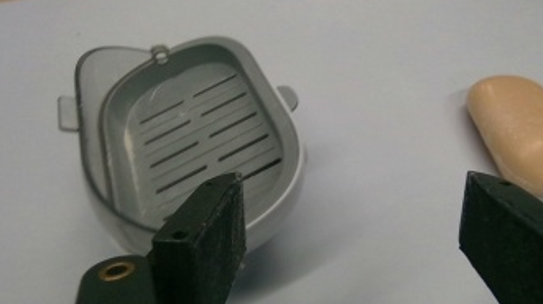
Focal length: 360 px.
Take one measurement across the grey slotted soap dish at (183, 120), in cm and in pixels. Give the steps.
Actual span ≈ 9.1 cm
Opposite edges: (83, 158), (297, 137)
Span in the image = √((297 - 83)² + (158 - 137)²) = 215 px
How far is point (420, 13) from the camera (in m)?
0.324
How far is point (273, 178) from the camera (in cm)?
15.2
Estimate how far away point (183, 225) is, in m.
0.072
